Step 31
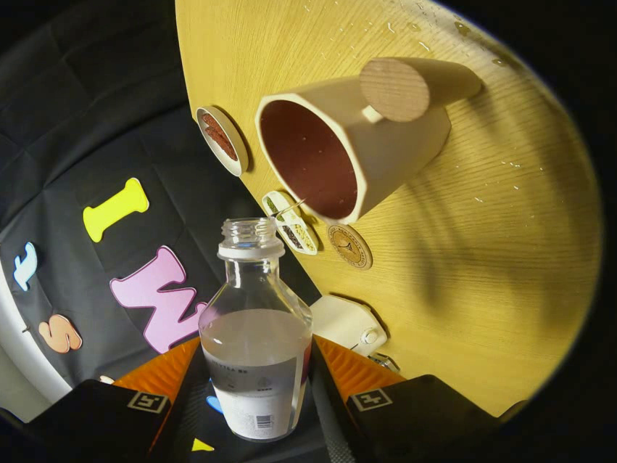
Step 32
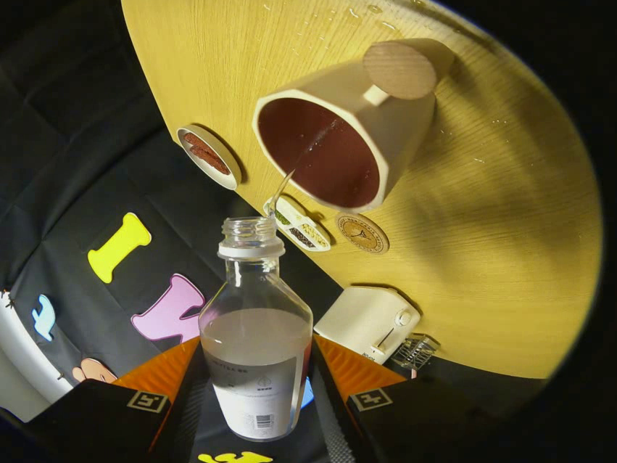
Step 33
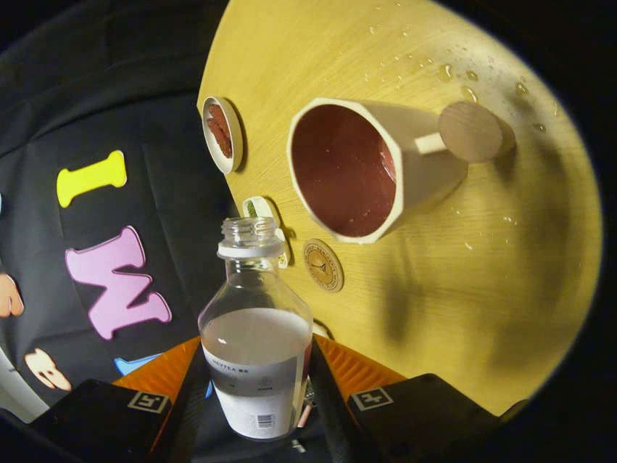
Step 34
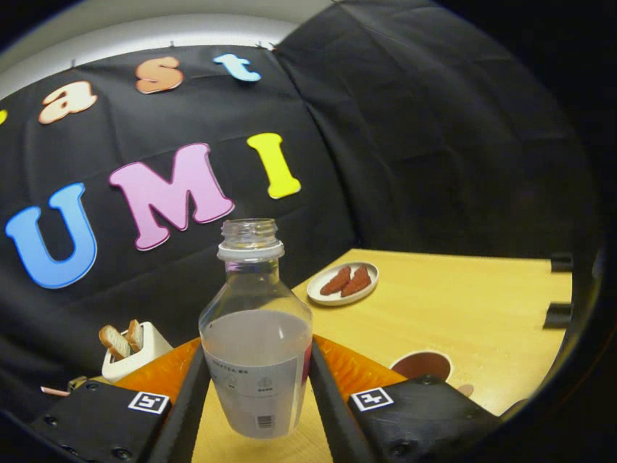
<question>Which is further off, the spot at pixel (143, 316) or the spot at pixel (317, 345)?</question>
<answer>The spot at pixel (143, 316)</answer>
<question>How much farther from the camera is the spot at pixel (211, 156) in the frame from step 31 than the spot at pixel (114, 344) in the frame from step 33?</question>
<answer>30.2 centimeters</answer>
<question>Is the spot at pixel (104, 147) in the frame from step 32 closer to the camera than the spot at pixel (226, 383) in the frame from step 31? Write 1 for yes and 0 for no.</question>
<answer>0</answer>
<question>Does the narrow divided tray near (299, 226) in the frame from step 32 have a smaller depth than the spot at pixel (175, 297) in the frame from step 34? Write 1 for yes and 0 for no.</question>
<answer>1</answer>
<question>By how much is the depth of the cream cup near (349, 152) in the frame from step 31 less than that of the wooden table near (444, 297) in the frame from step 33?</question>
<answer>11.0 centimeters</answer>
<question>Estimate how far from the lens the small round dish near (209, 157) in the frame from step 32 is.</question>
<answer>53.4 centimeters</answer>
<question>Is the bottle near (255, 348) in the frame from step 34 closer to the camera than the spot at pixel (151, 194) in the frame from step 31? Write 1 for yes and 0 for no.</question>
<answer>1</answer>
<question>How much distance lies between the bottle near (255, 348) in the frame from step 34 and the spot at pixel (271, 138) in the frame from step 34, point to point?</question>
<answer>98.1 centimeters</answer>
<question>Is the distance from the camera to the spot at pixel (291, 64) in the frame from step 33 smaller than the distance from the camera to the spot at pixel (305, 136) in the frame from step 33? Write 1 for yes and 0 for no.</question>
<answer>0</answer>
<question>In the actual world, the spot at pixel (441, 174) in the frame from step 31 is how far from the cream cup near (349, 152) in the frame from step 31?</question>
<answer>12.2 centimeters</answer>
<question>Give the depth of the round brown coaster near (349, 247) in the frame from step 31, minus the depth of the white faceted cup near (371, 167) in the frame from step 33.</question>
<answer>17.6 centimeters</answer>
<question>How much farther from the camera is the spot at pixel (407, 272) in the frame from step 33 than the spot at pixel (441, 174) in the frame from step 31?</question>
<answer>6.7 centimeters</answer>
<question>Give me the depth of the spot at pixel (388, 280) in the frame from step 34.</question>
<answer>62.6 centimeters</answer>
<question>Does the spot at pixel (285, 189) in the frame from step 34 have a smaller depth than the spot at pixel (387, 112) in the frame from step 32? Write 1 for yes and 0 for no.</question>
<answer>0</answer>
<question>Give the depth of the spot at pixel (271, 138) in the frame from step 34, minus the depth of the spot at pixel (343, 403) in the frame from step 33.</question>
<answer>85.4 centimeters</answer>
